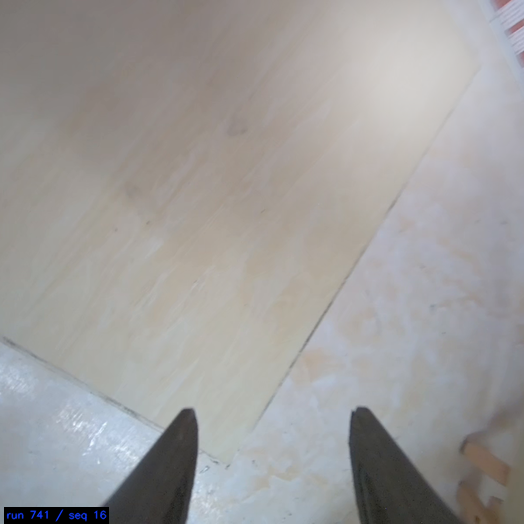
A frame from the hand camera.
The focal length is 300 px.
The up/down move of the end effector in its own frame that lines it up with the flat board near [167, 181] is 3.9 centimeters up.
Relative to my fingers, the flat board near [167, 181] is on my left.
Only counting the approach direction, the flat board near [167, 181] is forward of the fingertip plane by 15.1 centimeters.
